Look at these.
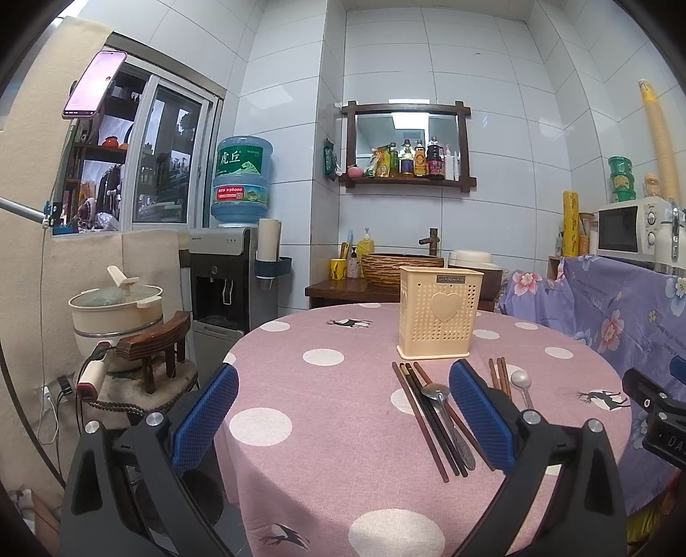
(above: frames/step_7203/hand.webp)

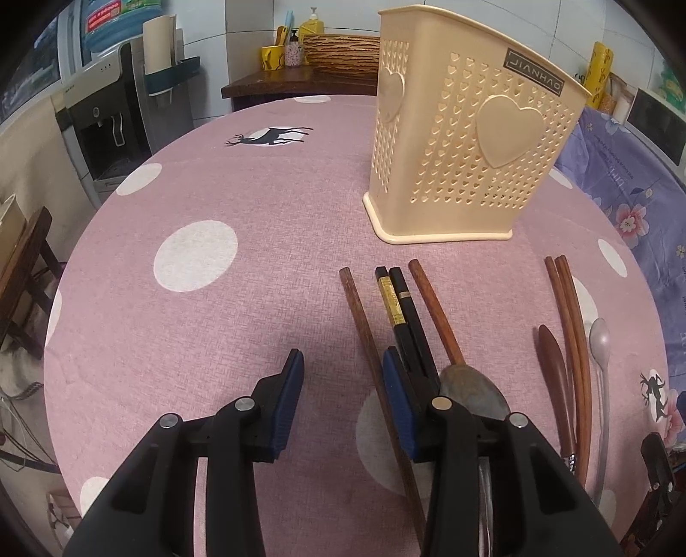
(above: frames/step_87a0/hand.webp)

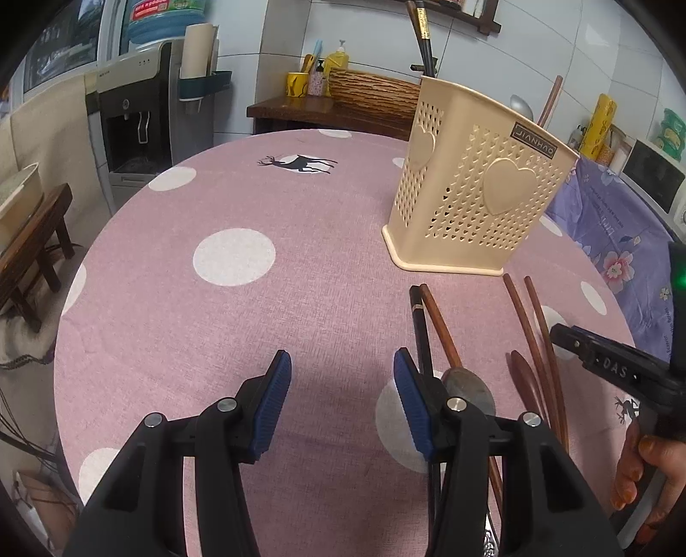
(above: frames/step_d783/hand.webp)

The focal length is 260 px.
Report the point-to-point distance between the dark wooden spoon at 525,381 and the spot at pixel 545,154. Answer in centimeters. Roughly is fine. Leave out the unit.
18
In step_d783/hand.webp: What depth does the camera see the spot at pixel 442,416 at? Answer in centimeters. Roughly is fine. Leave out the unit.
7
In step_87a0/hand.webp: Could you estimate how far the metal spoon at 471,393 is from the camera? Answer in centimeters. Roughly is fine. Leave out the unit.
11
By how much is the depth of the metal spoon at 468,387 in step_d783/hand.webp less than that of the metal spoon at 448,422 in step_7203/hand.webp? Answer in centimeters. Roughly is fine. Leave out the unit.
12
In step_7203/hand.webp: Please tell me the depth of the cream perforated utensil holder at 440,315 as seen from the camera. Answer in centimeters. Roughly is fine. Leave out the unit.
43
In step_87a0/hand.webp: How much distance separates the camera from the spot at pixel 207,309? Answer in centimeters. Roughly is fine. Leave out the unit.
15
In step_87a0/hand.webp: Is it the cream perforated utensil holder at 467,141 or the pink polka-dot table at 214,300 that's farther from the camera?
pink polka-dot table
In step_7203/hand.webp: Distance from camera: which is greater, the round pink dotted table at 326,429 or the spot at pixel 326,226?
spot at pixel 326,226
